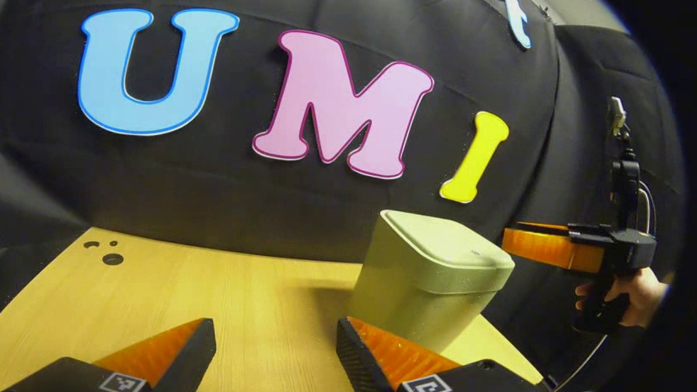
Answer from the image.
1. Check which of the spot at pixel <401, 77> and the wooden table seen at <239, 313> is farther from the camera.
The spot at pixel <401, 77>
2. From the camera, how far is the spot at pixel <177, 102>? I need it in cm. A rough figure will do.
37 cm
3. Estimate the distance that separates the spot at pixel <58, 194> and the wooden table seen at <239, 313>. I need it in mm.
524 mm
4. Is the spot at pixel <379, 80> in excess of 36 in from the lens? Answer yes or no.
No
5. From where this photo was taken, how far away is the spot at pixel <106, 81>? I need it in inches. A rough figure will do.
11 in
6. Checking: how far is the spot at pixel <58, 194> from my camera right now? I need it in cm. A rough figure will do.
34 cm
